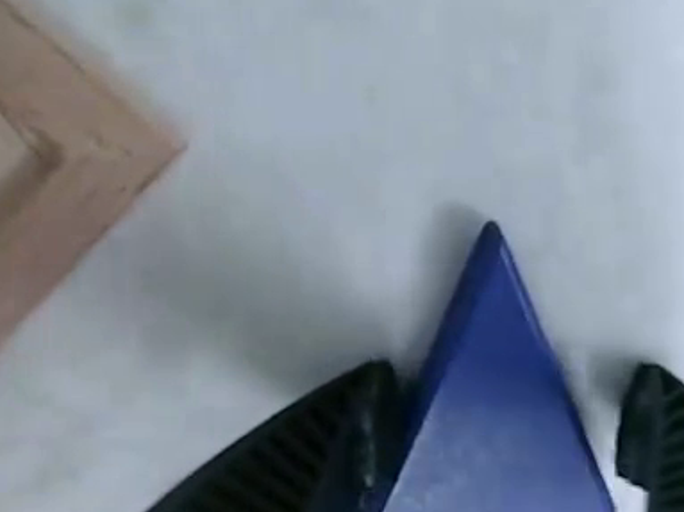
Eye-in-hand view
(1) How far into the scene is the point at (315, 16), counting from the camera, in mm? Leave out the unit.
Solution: 104
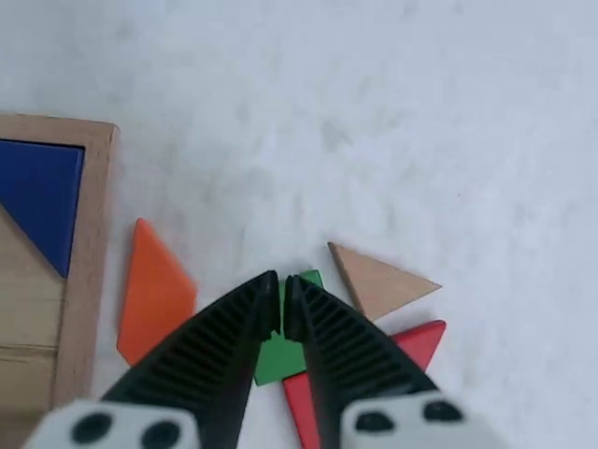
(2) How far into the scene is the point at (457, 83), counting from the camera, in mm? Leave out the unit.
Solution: 172
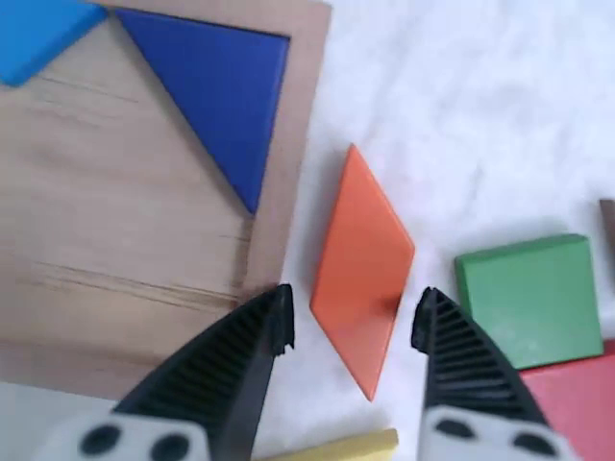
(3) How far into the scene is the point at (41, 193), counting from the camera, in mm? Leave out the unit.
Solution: 123
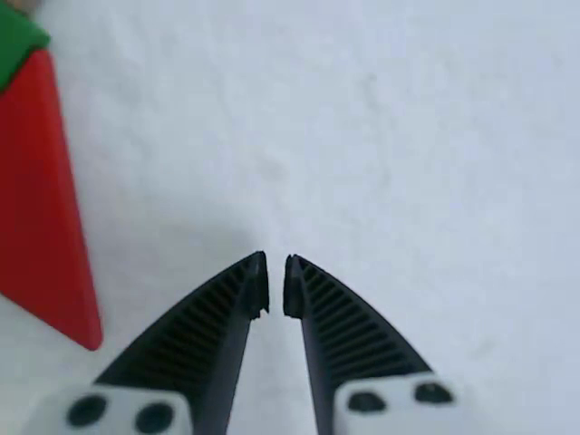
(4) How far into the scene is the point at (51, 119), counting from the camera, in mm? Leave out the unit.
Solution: 133
